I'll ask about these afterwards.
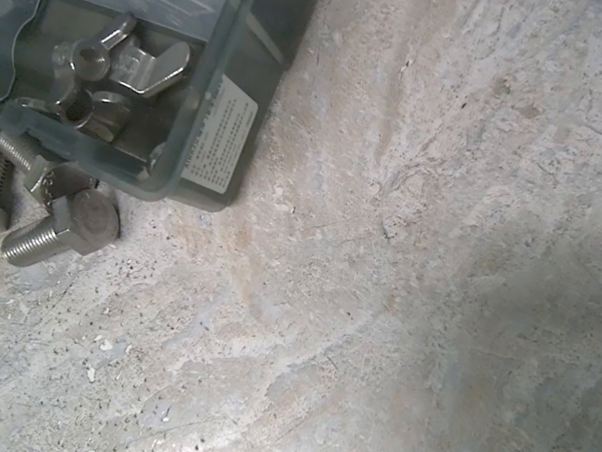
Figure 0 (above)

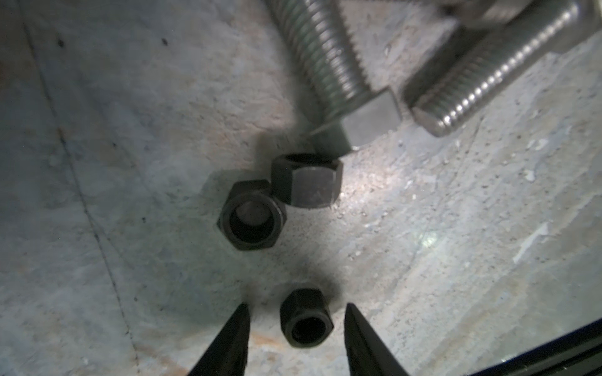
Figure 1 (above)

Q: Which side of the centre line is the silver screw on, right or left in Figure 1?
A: right
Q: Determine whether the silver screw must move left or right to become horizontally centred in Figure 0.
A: right
